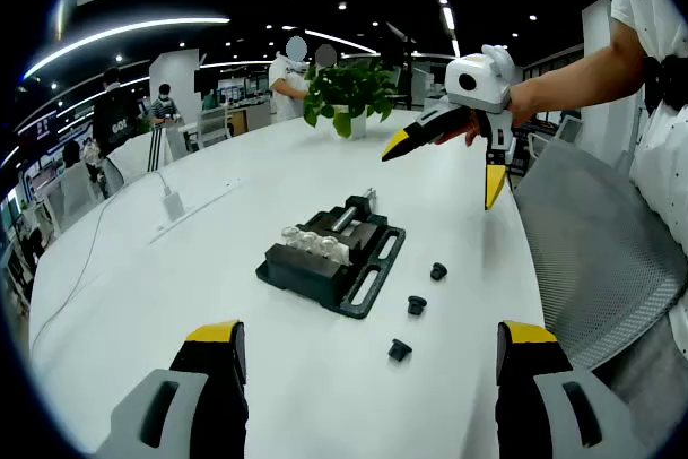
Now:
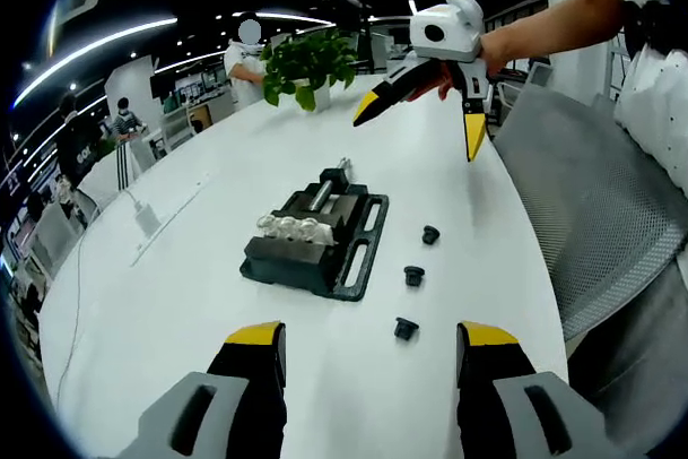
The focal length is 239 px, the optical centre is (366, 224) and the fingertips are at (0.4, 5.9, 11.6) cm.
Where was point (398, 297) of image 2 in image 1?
[398, 322]
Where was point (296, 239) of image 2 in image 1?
[315, 253]
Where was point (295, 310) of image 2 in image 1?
[300, 317]
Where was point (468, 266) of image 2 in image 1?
[468, 304]
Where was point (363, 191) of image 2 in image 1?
[383, 222]
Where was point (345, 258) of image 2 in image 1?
[356, 279]
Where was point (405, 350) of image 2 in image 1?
[396, 369]
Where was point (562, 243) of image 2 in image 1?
[562, 294]
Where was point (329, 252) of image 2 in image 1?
[343, 271]
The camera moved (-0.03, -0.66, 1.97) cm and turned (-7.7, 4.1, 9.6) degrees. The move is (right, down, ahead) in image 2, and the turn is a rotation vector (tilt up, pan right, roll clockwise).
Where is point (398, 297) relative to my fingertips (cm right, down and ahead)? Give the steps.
Match in image 1: (398, 322)
Lens distortion: too large to triangulate
Estimated depth ~ 20.5 cm
Right of the camera ~ 2.8 cm
Down from the camera ~ 6.5 cm
From the fingertips = (right, down, depth) - fingertips = (2.8, 6.5, 20.5) - (0.4, 5.9, 11.6) = (2.4, 0.6, 8.9) cm
Between the fingers? no
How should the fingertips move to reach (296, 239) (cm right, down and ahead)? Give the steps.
Match in image 1: (315, 253)
Lens distortion: small
Corrected for the turn = (315, 253) rotated by (7.7, -4.1, -9.6) degrees = (300, 231)
Parallax in y = 231 - 239 = -8 px, too small to triangulate
Estimated depth ~ 20.7 cm
Right of the camera = (x - centre x) * depth / focal length = (296 - 366) * 20.7 / 239 = -6.1 cm
Down from the camera = (y - centre y) * depth / focal length = (239 - 224) * 20.7 / 239 = 1.3 cm
From the fingertips = (right, down, depth) - fingertips = (-6.1, 1.3, 20.7) - (0.4, 5.9, 11.6) = (-6.5, -4.6, 9.1) cm
Between the fingers? no
